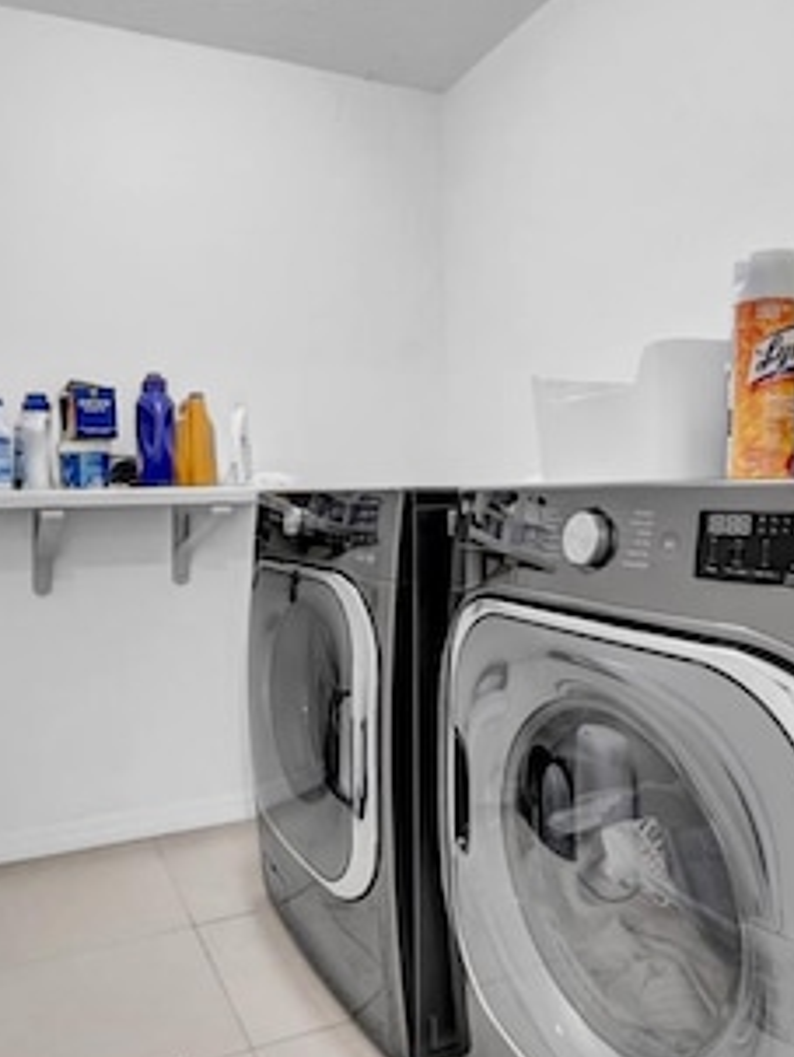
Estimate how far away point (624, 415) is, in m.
1.319
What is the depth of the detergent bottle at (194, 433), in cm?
239.6
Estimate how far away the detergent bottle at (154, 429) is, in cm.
235.2
